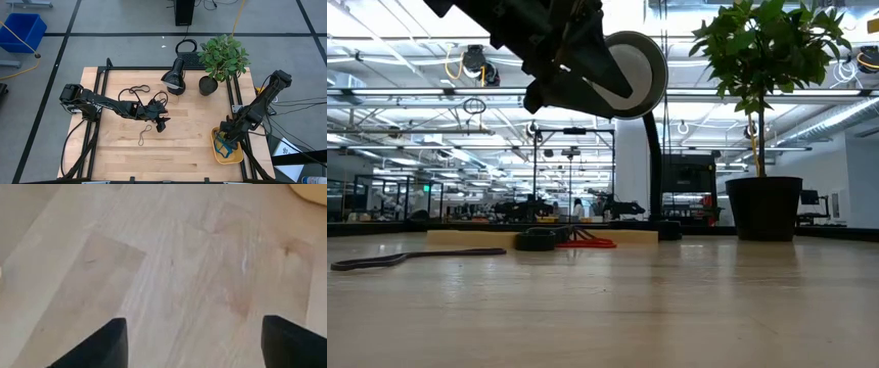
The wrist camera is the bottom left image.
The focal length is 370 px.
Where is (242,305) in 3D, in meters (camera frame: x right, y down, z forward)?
(0.063, 0.024, 0.295)

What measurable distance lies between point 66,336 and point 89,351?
7.16 inches

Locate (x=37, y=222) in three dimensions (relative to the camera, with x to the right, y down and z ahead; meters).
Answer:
(-0.104, -0.044, 0.299)

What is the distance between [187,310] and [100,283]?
70mm

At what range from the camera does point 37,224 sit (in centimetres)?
29.8

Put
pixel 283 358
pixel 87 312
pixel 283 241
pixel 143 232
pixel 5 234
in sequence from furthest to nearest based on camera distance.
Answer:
pixel 283 241 > pixel 143 232 > pixel 5 234 > pixel 87 312 > pixel 283 358

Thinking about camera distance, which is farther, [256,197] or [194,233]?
[256,197]

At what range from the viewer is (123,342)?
94 millimetres

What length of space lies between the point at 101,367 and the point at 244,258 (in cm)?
26.2

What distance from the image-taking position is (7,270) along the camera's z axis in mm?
271

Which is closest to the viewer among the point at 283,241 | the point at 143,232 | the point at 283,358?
the point at 283,358

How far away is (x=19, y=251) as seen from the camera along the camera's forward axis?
28.2cm

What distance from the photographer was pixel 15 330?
249 mm

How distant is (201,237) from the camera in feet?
1.06

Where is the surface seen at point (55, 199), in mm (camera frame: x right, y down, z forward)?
(-94, -66, 314)

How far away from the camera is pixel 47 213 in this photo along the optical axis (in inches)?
12.02

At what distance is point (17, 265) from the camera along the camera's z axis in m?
0.28

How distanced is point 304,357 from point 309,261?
272 mm

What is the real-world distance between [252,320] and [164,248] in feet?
0.30

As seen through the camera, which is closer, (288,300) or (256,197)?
(288,300)

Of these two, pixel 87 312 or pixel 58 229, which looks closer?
pixel 87 312

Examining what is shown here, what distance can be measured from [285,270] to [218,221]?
74 millimetres

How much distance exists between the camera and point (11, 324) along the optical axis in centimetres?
25.2
